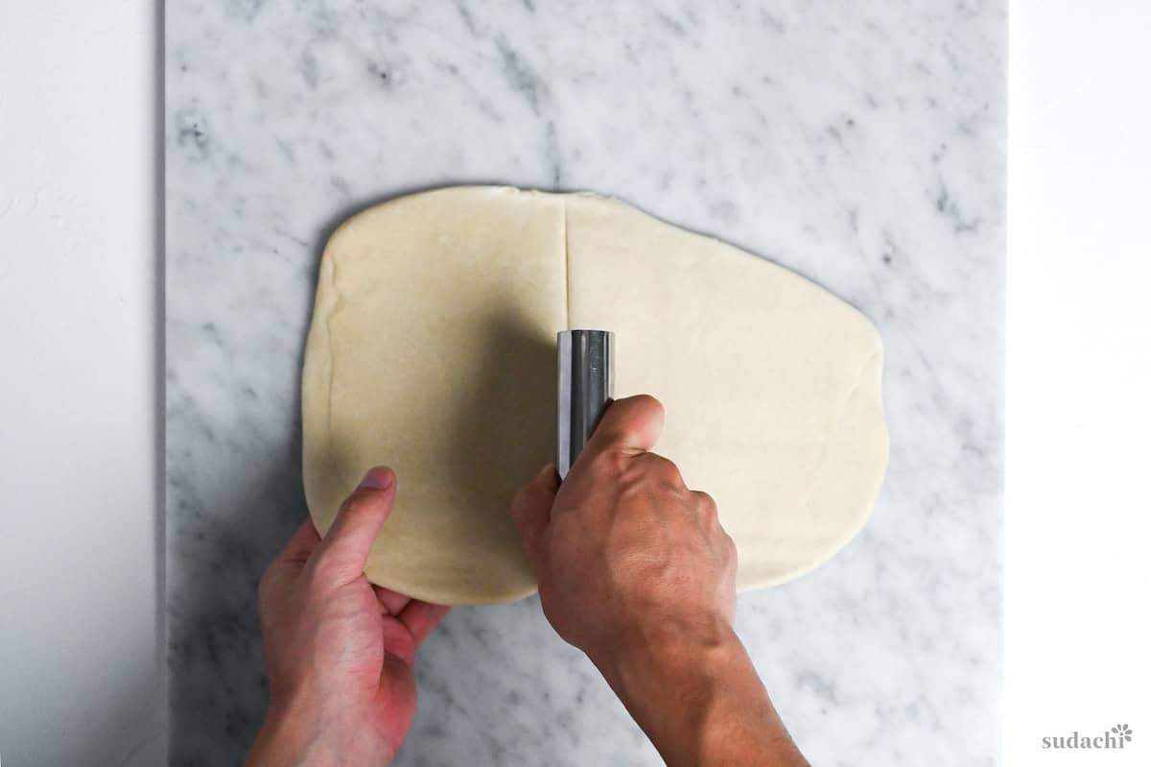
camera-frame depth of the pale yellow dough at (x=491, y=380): 61.2 cm.
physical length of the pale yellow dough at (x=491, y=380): 32.3 cm.
